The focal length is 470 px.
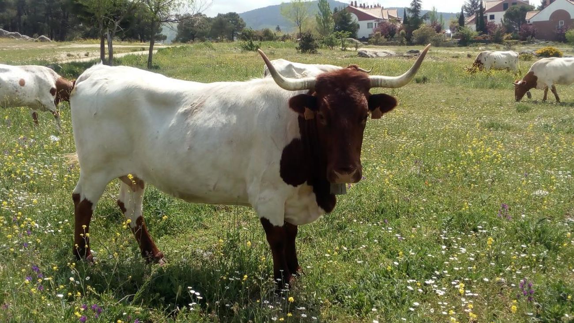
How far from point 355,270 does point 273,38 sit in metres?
75.8

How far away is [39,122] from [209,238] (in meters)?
8.20

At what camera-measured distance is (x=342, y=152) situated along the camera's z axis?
402 cm

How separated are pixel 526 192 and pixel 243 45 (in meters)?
41.3

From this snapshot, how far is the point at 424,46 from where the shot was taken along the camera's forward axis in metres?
67.1

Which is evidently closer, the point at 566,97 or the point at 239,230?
the point at 239,230

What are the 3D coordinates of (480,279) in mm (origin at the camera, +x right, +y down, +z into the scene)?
(1914, 1168, 4676)

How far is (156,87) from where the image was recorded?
5215 mm

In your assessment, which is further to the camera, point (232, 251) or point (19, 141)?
point (19, 141)

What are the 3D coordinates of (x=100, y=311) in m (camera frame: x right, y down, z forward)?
(-1.53, 1.23, 3.88)

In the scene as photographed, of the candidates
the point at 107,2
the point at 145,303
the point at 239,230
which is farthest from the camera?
the point at 107,2

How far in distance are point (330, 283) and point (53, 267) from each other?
2.69 m

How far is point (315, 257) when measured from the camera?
544 cm

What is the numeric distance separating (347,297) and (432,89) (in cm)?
1958

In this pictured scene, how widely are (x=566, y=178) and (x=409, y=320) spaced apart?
5225 mm

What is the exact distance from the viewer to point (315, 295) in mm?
4570

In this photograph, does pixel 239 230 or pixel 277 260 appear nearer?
pixel 277 260

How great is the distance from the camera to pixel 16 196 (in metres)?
6.28

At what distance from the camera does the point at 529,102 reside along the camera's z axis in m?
19.3

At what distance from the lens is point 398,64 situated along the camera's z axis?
30219 mm

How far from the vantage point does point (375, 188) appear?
724 centimetres

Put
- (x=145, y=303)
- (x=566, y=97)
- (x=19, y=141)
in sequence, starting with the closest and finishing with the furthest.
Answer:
(x=145, y=303), (x=19, y=141), (x=566, y=97)

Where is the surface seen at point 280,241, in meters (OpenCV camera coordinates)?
(-0.07, 0.78, 4.59)
